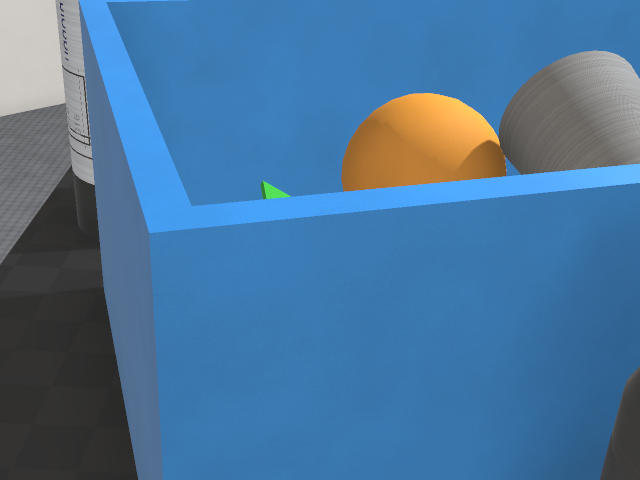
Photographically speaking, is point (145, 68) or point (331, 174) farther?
point (331, 174)

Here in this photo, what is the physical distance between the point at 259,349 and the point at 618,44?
37.9cm

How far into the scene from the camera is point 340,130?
0.49 meters

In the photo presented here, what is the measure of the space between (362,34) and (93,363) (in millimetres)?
226

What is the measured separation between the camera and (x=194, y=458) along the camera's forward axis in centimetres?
24.2

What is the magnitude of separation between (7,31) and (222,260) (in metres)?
2.92

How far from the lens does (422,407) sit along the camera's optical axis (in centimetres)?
26.0

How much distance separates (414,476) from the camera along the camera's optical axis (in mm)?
273

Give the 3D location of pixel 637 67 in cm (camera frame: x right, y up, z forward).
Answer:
(19.8, 10.8, 53.0)

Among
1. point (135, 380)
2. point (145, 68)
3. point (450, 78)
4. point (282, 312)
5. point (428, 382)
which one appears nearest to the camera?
point (282, 312)

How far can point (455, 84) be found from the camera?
496 millimetres

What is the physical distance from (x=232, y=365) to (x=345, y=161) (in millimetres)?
191

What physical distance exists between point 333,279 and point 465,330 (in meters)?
0.05

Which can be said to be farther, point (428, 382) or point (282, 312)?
point (428, 382)

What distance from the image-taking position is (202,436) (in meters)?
0.24

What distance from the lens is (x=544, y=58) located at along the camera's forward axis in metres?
0.51

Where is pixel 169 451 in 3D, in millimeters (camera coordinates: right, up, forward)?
(-42, -59, 238)

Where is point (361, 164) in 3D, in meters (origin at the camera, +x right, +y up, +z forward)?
(0.019, 0.035, 0.389)

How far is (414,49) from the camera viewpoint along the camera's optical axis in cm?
47.7

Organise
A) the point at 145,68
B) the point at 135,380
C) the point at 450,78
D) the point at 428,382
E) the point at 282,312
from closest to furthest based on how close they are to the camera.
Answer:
the point at 282,312, the point at 428,382, the point at 135,380, the point at 145,68, the point at 450,78

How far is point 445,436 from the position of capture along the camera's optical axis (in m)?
0.27

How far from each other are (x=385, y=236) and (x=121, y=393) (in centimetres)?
23.6
